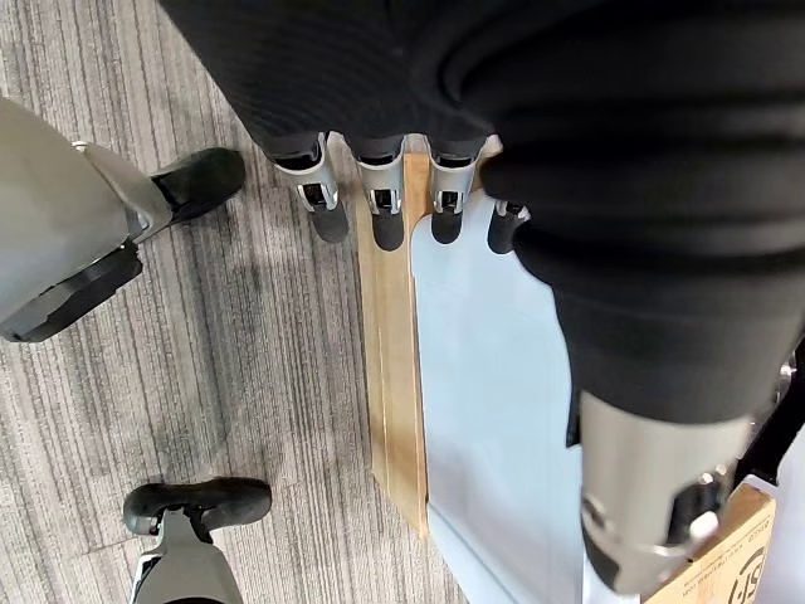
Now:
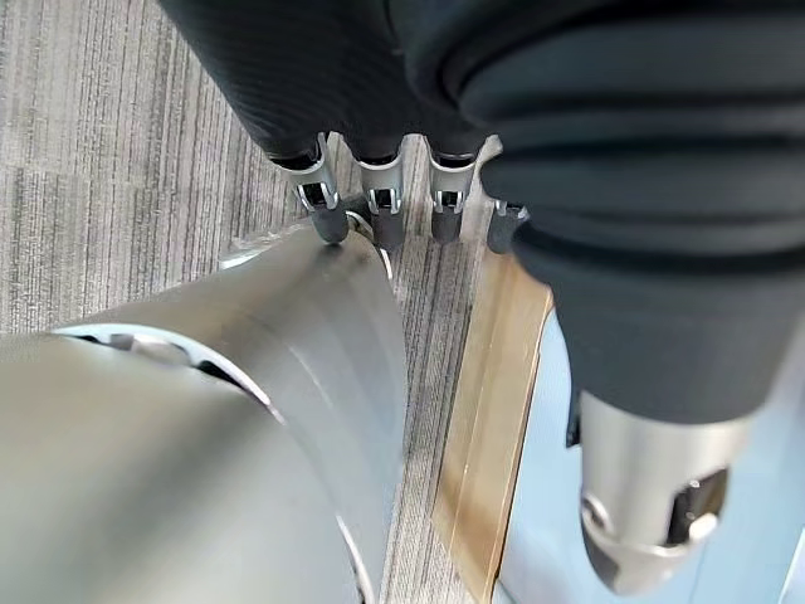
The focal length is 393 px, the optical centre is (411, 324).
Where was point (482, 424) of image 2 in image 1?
[387, 364]
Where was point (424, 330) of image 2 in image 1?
[312, 287]
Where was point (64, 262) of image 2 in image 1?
out of view
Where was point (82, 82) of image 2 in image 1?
out of view
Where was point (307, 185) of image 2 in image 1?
on the gripper
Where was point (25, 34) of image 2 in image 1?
out of view
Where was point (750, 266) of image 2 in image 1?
on the gripper
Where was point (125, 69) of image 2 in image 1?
out of view
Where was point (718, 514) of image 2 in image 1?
on the gripper
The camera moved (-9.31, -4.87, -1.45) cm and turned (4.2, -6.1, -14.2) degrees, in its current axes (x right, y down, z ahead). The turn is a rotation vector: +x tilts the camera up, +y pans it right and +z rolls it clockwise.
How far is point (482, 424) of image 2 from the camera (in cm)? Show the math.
Same point in image 1: (387, 364)
Lens distortion: small
With the camera's turn undone = (387, 364) rotated by (-4.2, 6.1, 14.2) degrees = (416, 391)
Disparity in x = 416 - 482 = -66 px
Pixels from centre = 416 - 411 = 5 px
Depth = (focal length * move right - pixels from centre * move ahead) / disparity = (393 * (-9.31) - 5 * (-1.45)) / (-66) = (-3658.83 - (-7.25)) / (-66) = -3651.58 / (-66) = 55.3 cm
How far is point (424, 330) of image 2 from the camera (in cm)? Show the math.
Same point in image 1: (312, 287)
Lens distortion: small
With the camera's turn undone = (312, 287) rotated by (-4.2, 6.1, 14.2) degrees = (364, 299)
Disparity in x = 364 - 424 = -60 px
Pixels from centre = 364 - 411 = -47 px
Depth = (focal length * move right - pixels from centre * move ahead) / disparity = (393 * (-9.31) - (-47) * (-1.45)) / (-60) = (-3658.83 - 68.15) / (-60) = -3726.98 / (-60) = 62.1 cm
